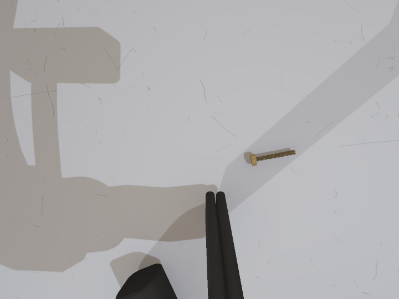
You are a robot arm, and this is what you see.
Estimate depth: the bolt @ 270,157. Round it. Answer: roughly 6 inches
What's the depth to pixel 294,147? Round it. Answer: roughly 6 inches
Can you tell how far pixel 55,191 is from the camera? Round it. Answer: roughly 7 inches
